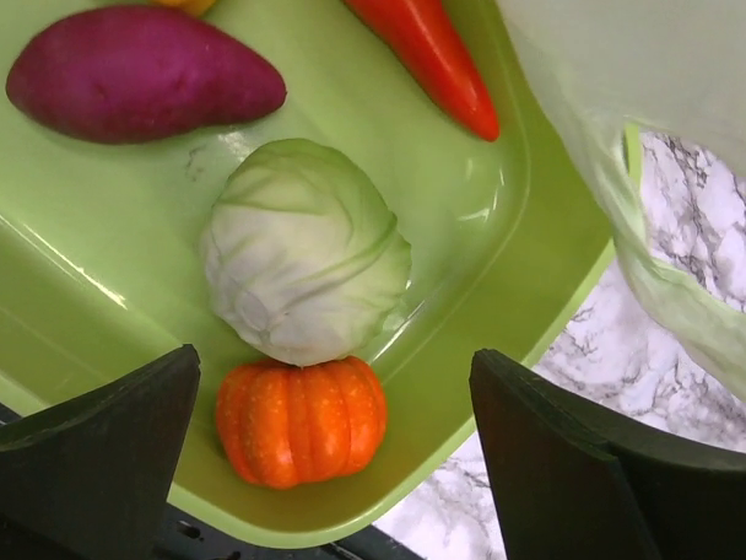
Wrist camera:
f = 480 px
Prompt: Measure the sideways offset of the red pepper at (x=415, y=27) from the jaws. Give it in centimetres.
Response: 3.6 centimetres right

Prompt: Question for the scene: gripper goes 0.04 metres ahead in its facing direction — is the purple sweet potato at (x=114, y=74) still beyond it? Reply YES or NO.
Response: YES

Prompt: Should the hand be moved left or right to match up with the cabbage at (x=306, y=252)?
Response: left

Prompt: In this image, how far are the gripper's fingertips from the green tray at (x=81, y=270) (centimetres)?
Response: 16.3 centimetres

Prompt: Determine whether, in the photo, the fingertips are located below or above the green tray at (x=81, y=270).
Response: below

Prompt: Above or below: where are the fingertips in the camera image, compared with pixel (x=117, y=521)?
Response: above

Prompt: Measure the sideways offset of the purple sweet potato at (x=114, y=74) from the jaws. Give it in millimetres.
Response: 87 millimetres left

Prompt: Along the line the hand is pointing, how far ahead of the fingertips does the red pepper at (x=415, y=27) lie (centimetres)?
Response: 17.9 centimetres

